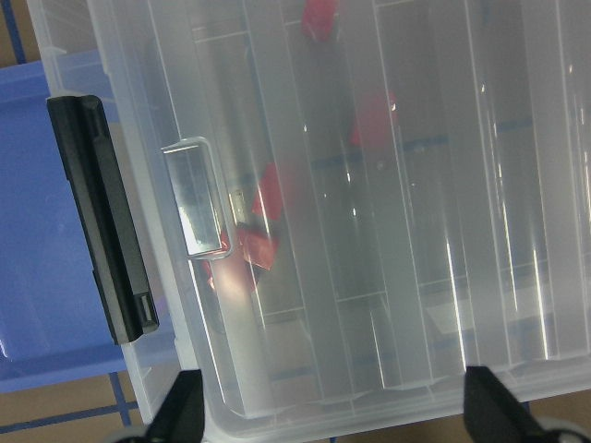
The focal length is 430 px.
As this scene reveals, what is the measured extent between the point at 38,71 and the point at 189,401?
411mm

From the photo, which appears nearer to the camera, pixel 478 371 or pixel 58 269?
pixel 478 371

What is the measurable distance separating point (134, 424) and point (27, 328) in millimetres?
165

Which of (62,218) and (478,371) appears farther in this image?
(62,218)

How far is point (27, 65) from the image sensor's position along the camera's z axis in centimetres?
41.1

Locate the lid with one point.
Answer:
(416, 185)

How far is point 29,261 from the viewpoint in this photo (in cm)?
46.7

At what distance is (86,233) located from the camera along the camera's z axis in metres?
0.29

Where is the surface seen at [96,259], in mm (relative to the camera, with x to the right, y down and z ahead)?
(-139, 25, 295)

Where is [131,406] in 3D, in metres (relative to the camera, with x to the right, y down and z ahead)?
(-0.195, 0.215, 0.500)

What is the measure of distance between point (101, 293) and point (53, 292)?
0.22 metres

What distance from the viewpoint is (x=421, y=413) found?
30.5 centimetres

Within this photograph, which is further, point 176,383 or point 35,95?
point 35,95

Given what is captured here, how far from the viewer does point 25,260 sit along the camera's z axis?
0.47 metres

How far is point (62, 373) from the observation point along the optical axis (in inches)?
18.34

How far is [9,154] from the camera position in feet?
1.47

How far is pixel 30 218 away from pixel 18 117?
106 mm

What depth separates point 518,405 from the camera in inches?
4.63
